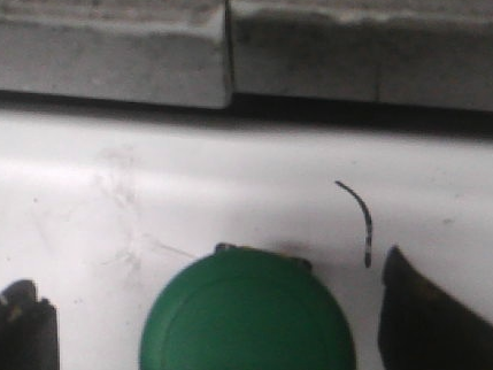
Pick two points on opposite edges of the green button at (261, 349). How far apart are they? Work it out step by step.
True span ~ 3.8 cm
Edges: (140, 349), (353, 349)
Span in the image = 353 - 140 = 213 px
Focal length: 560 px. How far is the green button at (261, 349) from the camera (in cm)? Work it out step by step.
Distance = focal length * true span / span in the image = 560 * 3.8 / 213 = 10.0 cm
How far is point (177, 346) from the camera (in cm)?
10.3
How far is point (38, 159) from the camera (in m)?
0.191
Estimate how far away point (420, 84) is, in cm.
11.7
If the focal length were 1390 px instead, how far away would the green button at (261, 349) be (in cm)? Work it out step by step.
Distance = focal length * true span / span in the image = 1390 * 3.8 / 213 = 24.8 cm
